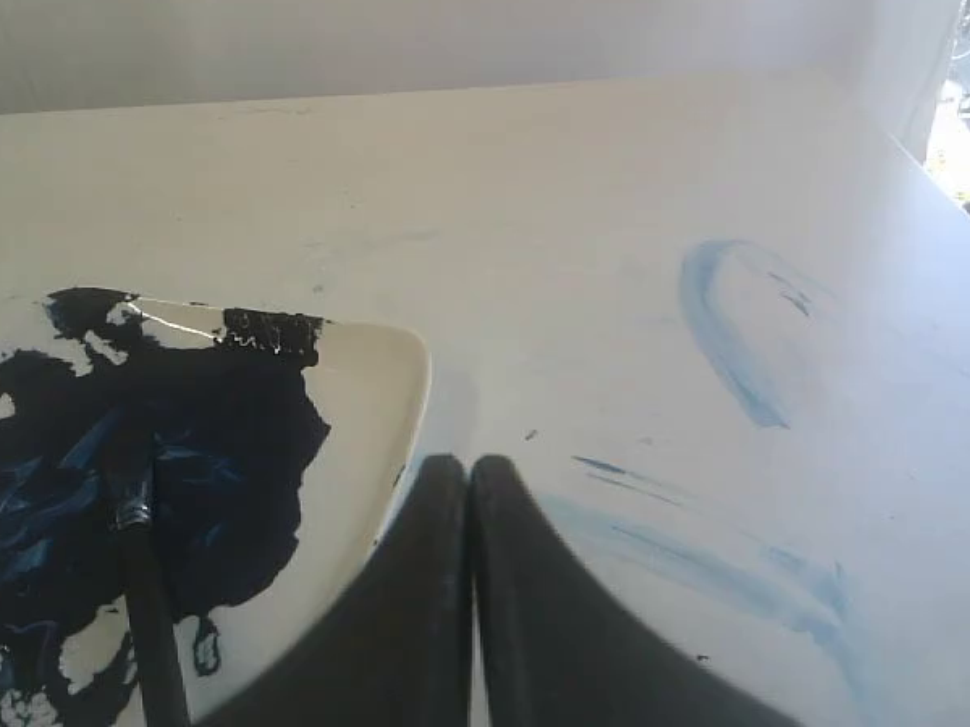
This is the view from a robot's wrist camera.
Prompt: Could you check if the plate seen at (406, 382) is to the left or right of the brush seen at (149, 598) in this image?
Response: Right.

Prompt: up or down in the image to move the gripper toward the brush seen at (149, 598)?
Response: Down.

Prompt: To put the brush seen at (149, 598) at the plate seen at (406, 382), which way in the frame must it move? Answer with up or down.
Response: Up.

